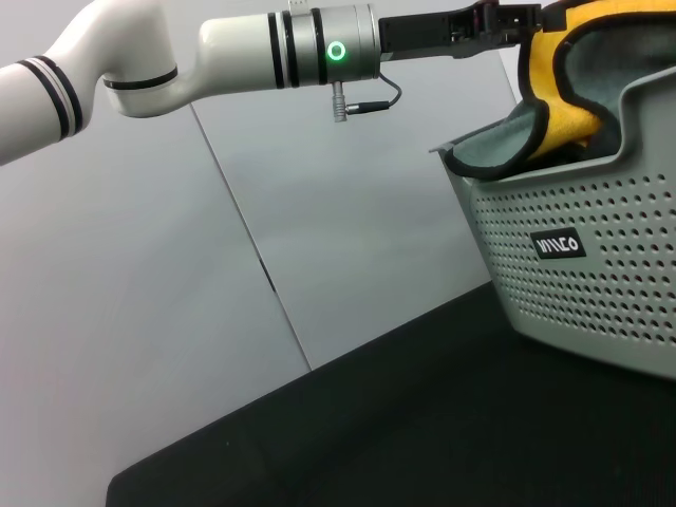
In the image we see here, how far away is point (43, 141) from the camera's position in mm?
415

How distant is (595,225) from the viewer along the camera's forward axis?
1.421ft

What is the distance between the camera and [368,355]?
2.494 ft

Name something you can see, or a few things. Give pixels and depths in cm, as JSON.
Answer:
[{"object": "tablecloth", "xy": [423, 424], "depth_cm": 54.2}, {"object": "grey cloth", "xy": [496, 148], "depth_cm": 50.2}, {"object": "pale wall", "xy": [349, 243], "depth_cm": 80.1}, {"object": "towel", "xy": [560, 74], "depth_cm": 46.4}, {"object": "box", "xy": [592, 275], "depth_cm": 46.2}]

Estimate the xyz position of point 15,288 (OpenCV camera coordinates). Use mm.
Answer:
(-349, 36, 683)

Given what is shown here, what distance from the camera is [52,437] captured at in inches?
27.43

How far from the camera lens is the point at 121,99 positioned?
0.467m

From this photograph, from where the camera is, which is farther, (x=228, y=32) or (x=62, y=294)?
(x=62, y=294)

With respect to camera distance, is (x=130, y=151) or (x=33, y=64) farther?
(x=130, y=151)

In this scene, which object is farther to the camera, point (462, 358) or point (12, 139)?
point (462, 358)

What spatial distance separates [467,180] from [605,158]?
0.602 ft

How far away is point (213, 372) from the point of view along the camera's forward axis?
2.458ft

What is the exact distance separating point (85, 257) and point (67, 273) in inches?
0.97

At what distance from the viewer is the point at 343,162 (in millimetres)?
800

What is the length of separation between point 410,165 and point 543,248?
353 mm

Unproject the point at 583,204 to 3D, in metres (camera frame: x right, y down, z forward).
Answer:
(0.160, -0.034, 0.433)

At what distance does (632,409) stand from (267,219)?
460 millimetres

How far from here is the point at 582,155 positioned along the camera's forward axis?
45.1 centimetres
